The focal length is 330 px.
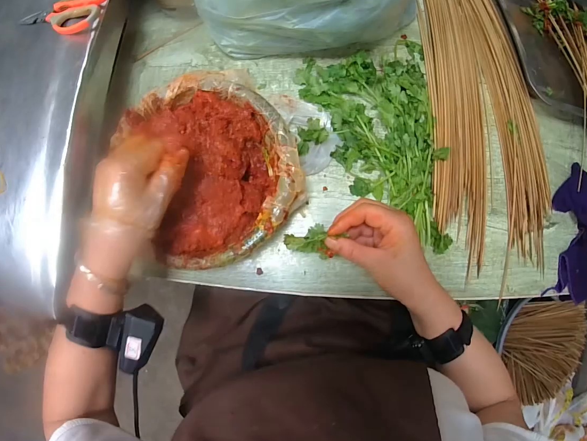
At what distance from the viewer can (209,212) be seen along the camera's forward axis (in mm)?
330

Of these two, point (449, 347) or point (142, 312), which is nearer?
point (142, 312)

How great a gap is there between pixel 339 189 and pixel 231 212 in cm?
13.4

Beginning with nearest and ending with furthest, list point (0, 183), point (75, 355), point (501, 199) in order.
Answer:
point (75, 355)
point (0, 183)
point (501, 199)

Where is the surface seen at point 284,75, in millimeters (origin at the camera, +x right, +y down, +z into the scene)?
(-7, -190, 400)

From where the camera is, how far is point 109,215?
23.5 cm

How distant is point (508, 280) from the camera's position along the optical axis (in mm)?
371

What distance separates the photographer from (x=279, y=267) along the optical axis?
0.381 metres

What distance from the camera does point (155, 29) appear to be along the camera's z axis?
410 millimetres

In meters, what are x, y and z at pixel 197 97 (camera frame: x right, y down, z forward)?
(-0.105, -0.139, 0.338)

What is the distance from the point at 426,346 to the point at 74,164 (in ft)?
1.462

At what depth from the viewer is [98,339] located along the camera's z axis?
0.239 meters

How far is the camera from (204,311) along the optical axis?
450mm

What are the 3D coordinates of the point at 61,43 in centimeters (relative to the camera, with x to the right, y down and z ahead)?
(-28.1, -22.7, 28.6)

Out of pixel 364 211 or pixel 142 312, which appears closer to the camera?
pixel 142 312

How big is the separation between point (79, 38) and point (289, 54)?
0.275 metres

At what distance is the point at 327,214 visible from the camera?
383 millimetres

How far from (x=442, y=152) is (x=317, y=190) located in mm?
166

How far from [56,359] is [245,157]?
295 mm

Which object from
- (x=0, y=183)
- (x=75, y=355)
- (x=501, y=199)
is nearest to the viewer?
(x=75, y=355)

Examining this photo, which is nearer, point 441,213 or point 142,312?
point 142,312

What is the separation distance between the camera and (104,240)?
23.4 cm

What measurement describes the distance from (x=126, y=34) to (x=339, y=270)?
0.481 m
